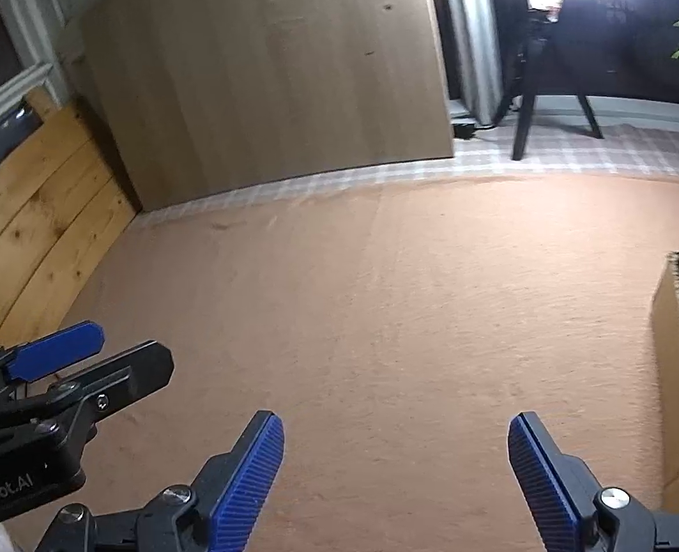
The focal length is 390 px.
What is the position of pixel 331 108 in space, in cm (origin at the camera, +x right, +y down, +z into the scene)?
(-1.6, -21.8, 48.2)

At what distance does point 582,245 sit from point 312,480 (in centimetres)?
30.4

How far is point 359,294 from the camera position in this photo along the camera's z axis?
1.163ft

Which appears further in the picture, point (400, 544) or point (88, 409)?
point (400, 544)

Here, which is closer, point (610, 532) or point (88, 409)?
point (610, 532)

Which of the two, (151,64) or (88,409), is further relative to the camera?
(151,64)

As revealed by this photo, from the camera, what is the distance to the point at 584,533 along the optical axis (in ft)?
0.176

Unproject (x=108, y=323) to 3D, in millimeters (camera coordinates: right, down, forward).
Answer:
(-318, 56, 469)

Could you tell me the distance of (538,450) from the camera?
82 millimetres

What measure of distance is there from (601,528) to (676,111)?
67.0 centimetres

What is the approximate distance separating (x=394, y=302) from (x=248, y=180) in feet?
1.158

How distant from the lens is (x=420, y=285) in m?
0.339

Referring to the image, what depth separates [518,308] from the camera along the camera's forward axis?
0.947 ft

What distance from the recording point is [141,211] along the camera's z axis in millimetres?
700

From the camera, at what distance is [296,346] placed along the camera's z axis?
13.20 inches

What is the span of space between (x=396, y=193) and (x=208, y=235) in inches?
10.26

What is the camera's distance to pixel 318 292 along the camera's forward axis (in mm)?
373
